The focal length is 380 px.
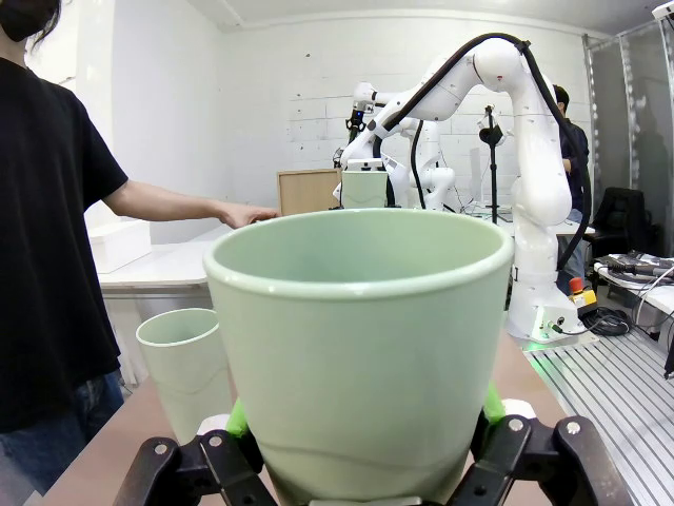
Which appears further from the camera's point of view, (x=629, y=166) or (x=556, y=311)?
(x=629, y=166)

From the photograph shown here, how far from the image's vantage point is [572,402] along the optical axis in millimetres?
604

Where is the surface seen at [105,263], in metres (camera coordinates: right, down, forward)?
(-0.891, 0.013, 1.289)

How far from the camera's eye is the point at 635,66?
2.538 metres

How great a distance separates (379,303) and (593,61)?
4717 millimetres

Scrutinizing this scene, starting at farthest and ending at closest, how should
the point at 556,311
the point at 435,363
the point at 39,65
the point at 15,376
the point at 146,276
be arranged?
1. the point at 39,65
2. the point at 146,276
3. the point at 556,311
4. the point at 15,376
5. the point at 435,363

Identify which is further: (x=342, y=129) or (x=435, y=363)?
(x=342, y=129)

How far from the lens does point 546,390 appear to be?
44.5cm

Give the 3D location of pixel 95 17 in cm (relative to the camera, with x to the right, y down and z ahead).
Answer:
(-136.5, -136.8, 153.1)

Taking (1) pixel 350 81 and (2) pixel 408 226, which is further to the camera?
(1) pixel 350 81

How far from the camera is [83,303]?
0.556 m

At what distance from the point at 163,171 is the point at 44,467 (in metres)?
2.104

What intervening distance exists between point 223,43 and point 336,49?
3.660 ft

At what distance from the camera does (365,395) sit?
73 mm

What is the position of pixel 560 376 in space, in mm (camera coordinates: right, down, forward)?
(478, 250, 693)

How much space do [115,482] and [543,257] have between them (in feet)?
3.038

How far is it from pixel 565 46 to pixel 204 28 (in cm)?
371.1

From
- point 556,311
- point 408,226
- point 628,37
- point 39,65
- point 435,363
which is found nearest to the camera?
point 435,363

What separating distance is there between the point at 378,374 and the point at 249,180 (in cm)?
367.2

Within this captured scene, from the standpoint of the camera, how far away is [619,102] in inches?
113.26

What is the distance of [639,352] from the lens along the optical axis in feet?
2.332

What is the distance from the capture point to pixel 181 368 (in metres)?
0.314

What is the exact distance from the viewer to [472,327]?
7.4cm
